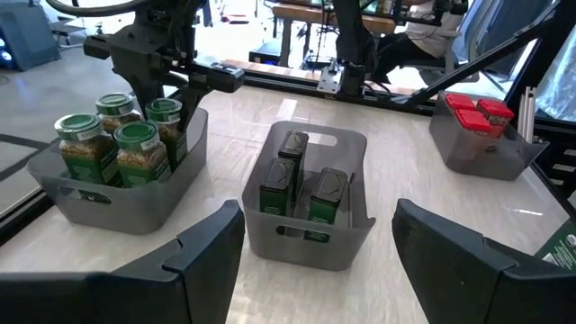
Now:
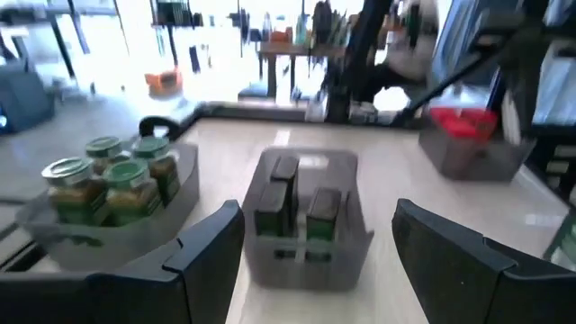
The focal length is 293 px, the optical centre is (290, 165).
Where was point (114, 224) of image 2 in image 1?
[122, 182]
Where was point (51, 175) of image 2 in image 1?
[62, 128]
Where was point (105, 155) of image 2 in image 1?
[116, 112]
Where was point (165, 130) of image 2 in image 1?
[174, 89]
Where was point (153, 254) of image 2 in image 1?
on the gripper
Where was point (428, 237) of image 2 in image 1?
on the gripper
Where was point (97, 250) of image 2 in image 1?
[105, 207]
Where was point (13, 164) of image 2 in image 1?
[18, 102]
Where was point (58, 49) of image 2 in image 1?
out of view
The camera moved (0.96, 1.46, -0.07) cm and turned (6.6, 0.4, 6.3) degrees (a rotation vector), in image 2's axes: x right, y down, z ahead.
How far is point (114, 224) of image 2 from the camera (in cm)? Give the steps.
In image 1: (122, 182)
Lens distortion: small
Without the rotation = (122, 182) rotated by (-6.6, -0.4, -6.3) degrees = (121, 235)
Shift in y = 235 - 224 = 11 px
Pixels from centre = 235 - 165 = 70 px
Depth = (focal length × move down - pixels from centre × move ahead) / shift = (293 × 1.46 - 70 × (-0.07)) / 11 = (427.78 - (-4.9)) / 11 = 432.68 / 11 = 39.3 cm
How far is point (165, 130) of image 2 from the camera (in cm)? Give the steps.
In image 1: (174, 89)
Lens distortion: small
Without the rotation = (174, 89) rotated by (-6.6, -0.4, -6.3) degrees = (168, 137)
Shift in y = 137 - 130 = 7 px, too small to triangulate
Depth ≈ 71.3 cm
